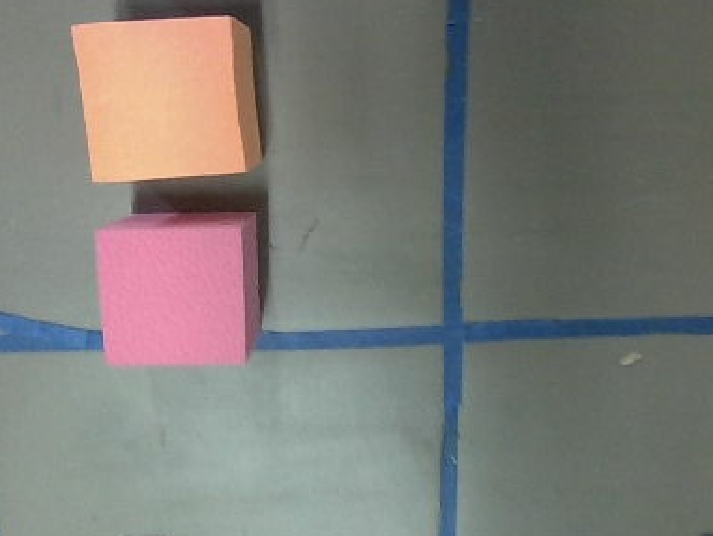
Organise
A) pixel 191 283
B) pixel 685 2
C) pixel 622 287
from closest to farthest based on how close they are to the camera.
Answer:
pixel 191 283
pixel 685 2
pixel 622 287

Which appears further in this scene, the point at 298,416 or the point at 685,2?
the point at 298,416

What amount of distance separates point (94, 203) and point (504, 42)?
7.88 inches

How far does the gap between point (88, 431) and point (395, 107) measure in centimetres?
21.9

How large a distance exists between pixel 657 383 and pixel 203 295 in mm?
231

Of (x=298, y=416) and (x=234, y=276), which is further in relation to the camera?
(x=298, y=416)

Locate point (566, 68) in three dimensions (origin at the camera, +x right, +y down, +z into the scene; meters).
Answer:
(0.094, -0.089, 0.401)

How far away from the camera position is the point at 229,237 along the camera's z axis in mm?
359

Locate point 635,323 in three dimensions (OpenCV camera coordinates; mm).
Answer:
(137, 27, 427)

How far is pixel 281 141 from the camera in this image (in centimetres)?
40.6

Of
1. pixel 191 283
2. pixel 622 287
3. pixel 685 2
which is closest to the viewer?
pixel 191 283

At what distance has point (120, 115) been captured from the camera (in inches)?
13.53

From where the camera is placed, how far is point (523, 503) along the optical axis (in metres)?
0.447

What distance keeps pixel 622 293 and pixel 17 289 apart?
0.290m

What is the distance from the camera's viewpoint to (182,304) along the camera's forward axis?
360mm

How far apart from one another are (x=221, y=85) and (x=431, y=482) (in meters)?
0.225

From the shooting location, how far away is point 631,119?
15.98 inches

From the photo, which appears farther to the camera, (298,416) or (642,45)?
(298,416)

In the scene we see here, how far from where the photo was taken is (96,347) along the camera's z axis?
425mm

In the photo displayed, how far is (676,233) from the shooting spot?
1.370 ft

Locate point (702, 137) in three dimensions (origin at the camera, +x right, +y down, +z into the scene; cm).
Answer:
(16.0, -6.0, 40.8)

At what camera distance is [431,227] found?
1.363 feet

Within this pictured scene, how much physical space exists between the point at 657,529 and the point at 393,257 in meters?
0.204
